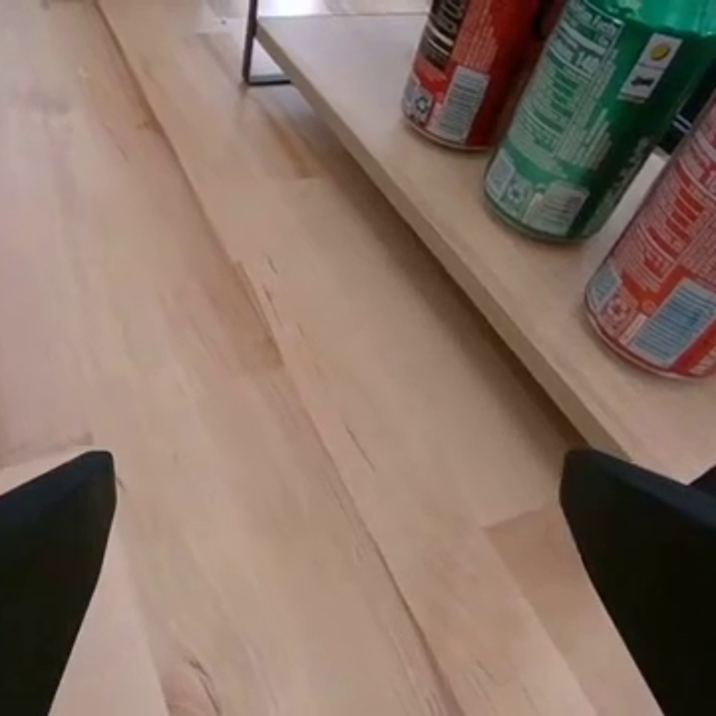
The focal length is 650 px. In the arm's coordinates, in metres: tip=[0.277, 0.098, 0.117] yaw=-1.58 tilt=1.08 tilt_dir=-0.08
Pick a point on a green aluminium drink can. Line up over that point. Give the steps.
Green aluminium drink can: pixel (633, 48)
Going straight down, the gripper lands at: (262, 686)
Offset right in the picture ≈ 0.121 m
Offset up in the picture ≈ 0.195 m
Picture right, in the arm's axes = (cos(yaw), sin(yaw)) = (cos(-1.58), sin(-1.58)) = (-0.009, -1.000)
Picture up, in the arm's axes = (-sin(yaw), cos(yaw)) = (1.000, -0.009)
Move = offset right · picture right + offset up · picture up = 0.121 · (-0.009, -1.000) + 0.195 · (1.000, -0.009) = (0.194, -0.123) m
Target = tip + move = (0.277, 0.098) + (0.194, -0.123) = (0.471, -0.025) m
Length of the move = √(0.194² + (-0.123)²) = 0.230 m
Lined up already (within 0.02 m)? 0.230 ≥ 0.02, so no
